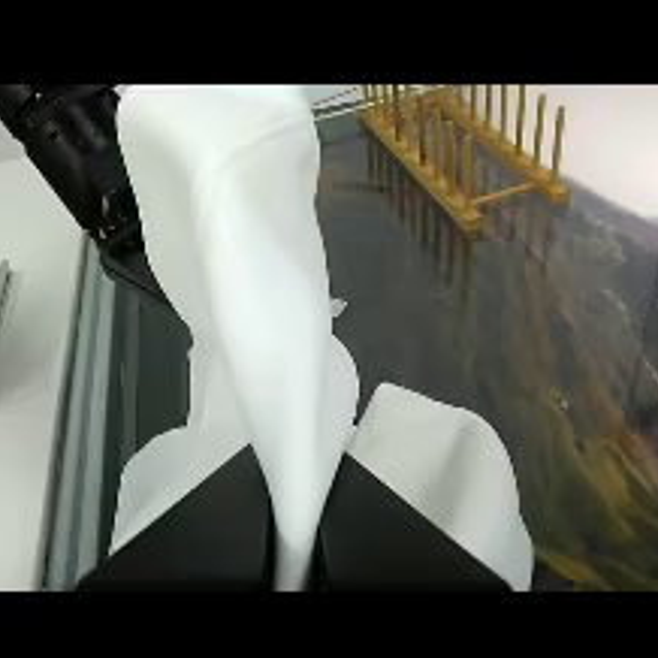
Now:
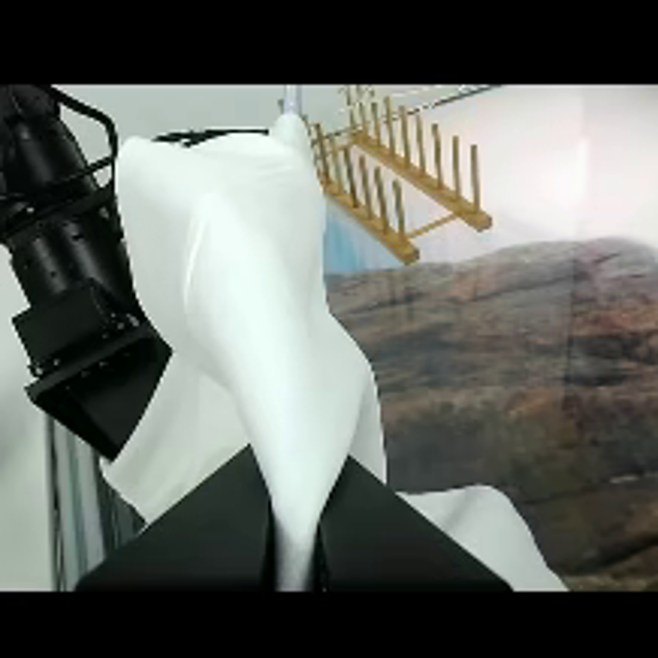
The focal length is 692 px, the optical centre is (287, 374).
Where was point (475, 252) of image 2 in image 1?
[545, 222]
